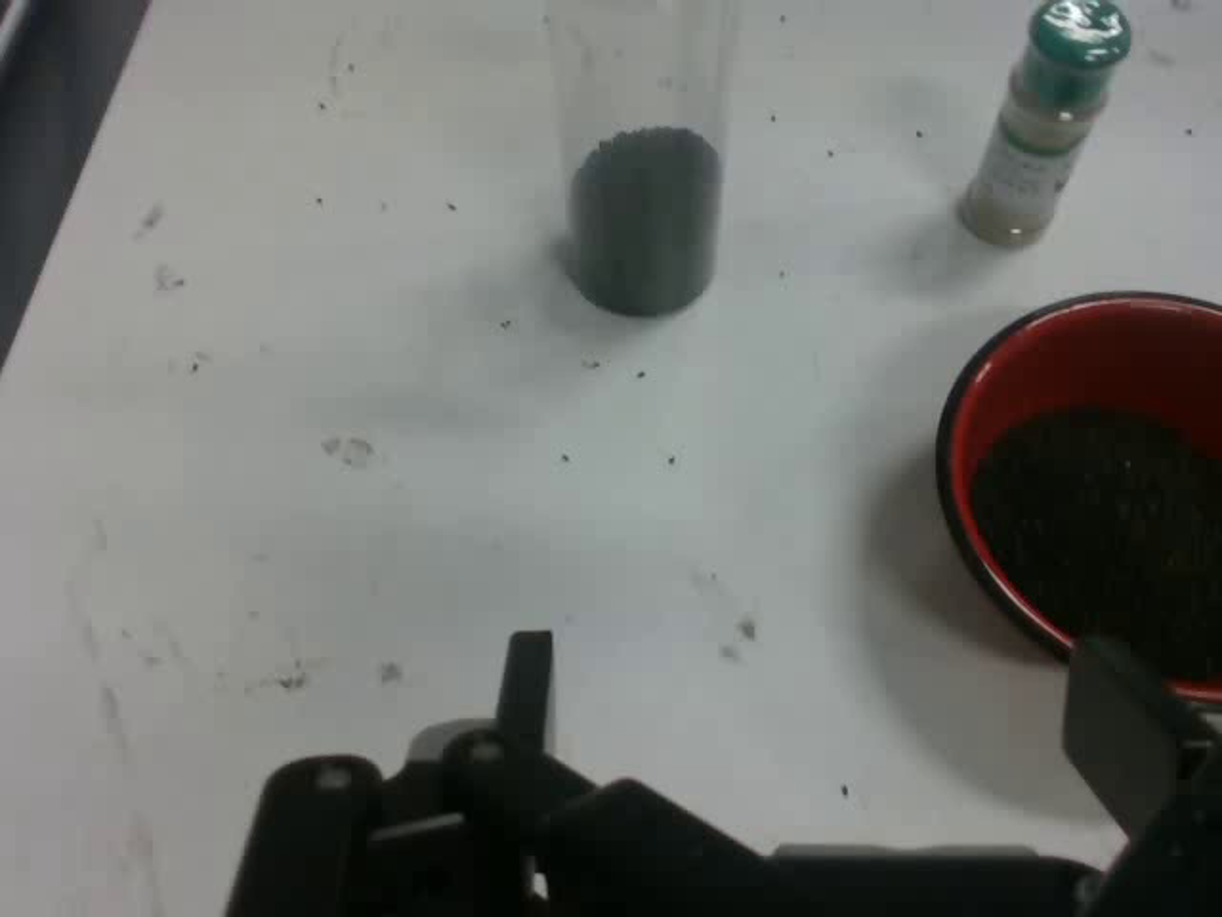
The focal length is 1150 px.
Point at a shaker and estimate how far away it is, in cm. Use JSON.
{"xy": [1043, 125], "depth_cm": 45.2}
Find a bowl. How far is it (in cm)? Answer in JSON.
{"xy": [995, 381], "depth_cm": 41.7}
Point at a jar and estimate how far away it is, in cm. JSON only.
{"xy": [646, 193], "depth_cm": 42.8}
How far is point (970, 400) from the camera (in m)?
0.404
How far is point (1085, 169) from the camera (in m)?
0.529
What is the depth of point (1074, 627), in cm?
40.8
